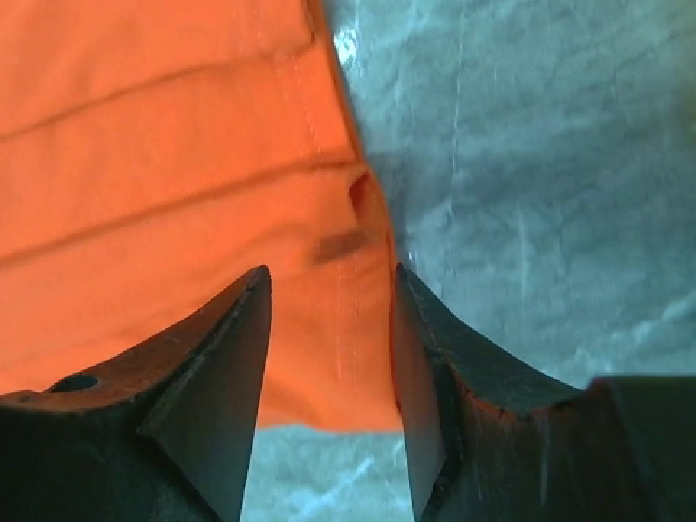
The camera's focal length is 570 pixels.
<question>Along the direction of approach, how far does the smooth orange cloth at 115,129 lie ahead of the tips?
a. 6.6 centimetres
b. 4.1 centimetres</question>
<answer>a. 6.6 centimetres</answer>
<question>Which way to the smooth orange cloth at 115,129 from the tool tip, left or right?
a. right
b. left</question>
<answer>b. left</answer>
